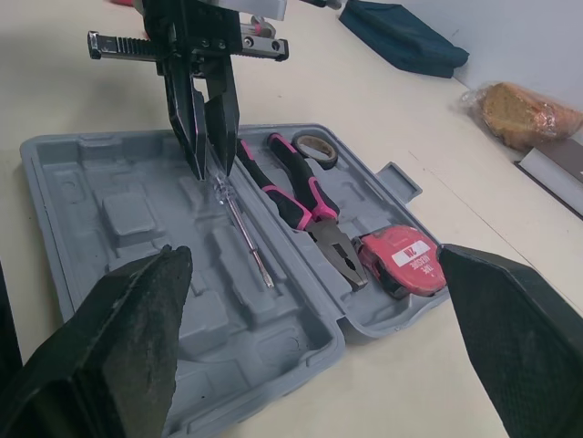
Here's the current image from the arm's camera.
Taking 20 cm as the threshold, is the point at [526, 244] beyond it from the camera? (yes/no)

yes

How far off is the point at [430, 175] from the point at [249, 292]? Round it.

29 cm

Which is nearer to the camera, would you say: the point at [129, 318] or the point at [430, 175]?

the point at [129, 318]

Figure out whether the point at [249, 292] or the point at [158, 283] is nearer the camera.

the point at [158, 283]

Measure the straight-line distance from the point at [129, 318] to the point at [526, 244]. Round it.

42 cm

I need to know: is the point at [33, 248] over 50 cm from the camera? (yes/no)

no

How far off is the point at [15, 249] from whoever took this picture? Round it.

19 cm

Could you tell me how far apart the point at [158, 283] and the point at [33, 248] really are? Round it.

16 cm

